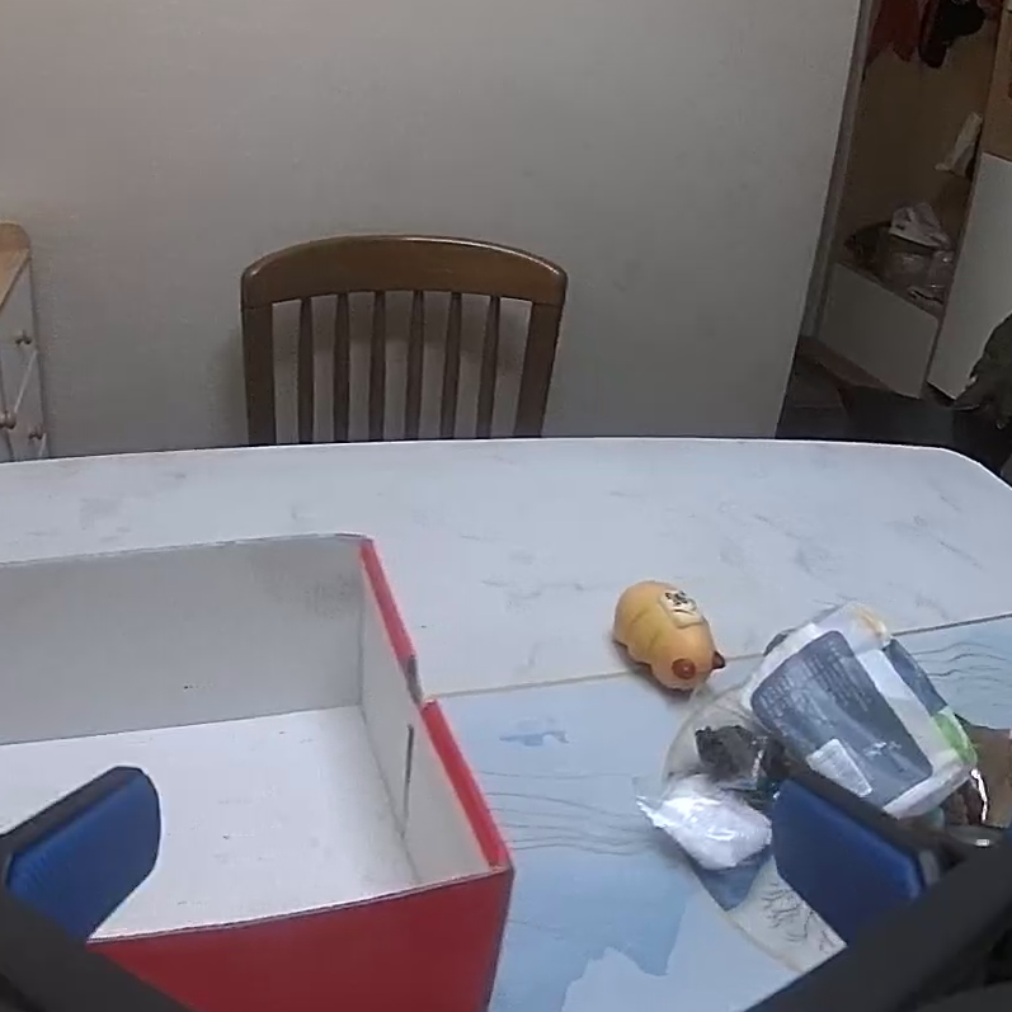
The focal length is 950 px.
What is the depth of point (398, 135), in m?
1.229
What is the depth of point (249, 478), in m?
0.707
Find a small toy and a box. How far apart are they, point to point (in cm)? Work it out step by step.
Small toy: pixel (658, 622), depth ≈ 53.2 cm
Box: pixel (291, 720), depth ≈ 48.9 cm
Difference in the image plane ≈ 20.7 cm
Depth difference = 53.2 - 48.9 = 4.3 cm
Distance = sqrt(difference in the image plane^2 + depth difference^2) = sqrt(20.7^2 + 4.3^2) = 21.1 cm
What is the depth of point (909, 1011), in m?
0.062
